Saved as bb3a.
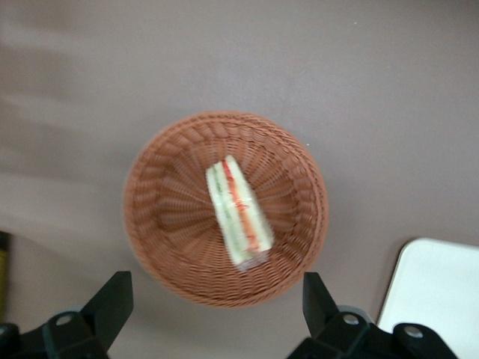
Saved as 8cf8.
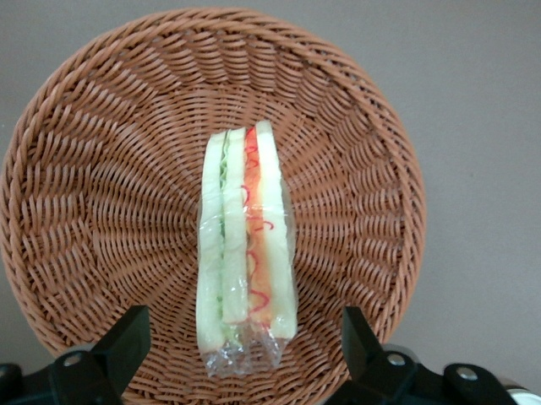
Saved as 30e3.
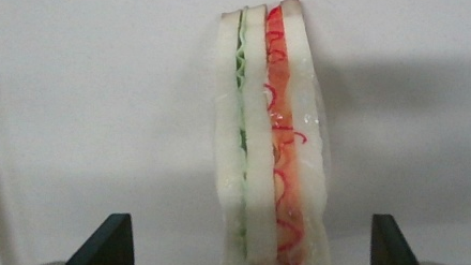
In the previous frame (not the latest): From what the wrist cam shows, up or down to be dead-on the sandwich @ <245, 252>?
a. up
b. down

a

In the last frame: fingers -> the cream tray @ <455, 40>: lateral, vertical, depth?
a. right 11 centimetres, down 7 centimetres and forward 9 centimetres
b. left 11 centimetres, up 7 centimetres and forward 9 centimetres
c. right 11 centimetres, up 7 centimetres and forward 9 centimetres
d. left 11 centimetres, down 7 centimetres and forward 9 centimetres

c

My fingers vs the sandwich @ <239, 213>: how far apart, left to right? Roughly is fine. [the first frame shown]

Right 1 centimetre

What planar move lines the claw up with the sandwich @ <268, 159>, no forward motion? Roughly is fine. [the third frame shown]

Right 0 centimetres and up 2 centimetres

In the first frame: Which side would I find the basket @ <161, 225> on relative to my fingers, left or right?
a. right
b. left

b

